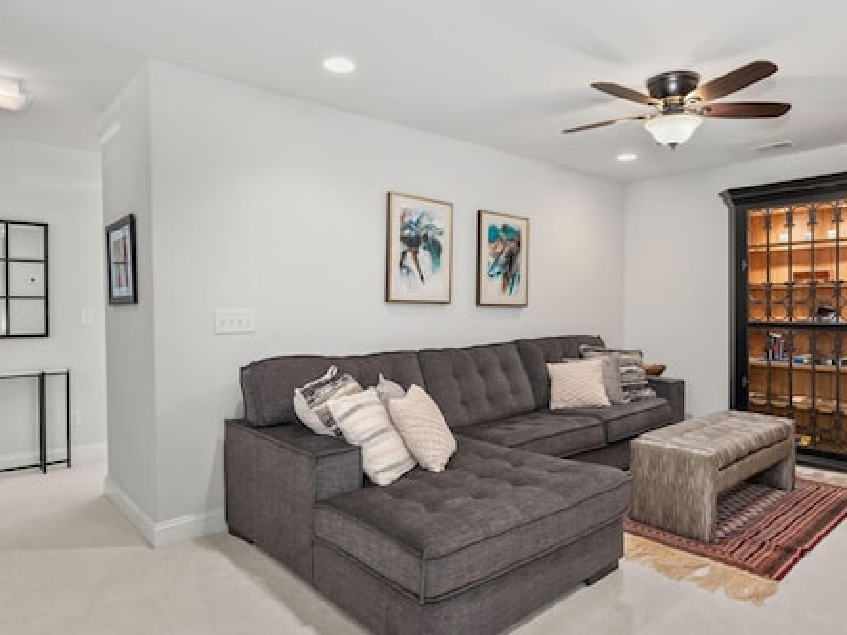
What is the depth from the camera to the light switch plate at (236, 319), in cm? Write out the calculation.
Opposite edges: (214, 321), (257, 321)
Actual size across the line of sight ≈ 24.1 cm
Apparent size = 257 - 214 = 43 px
Focal length ≈ 590 px
Distance = focal length * actual size / apparent size = 590 * 24.1 / 43 = 330.7 cm
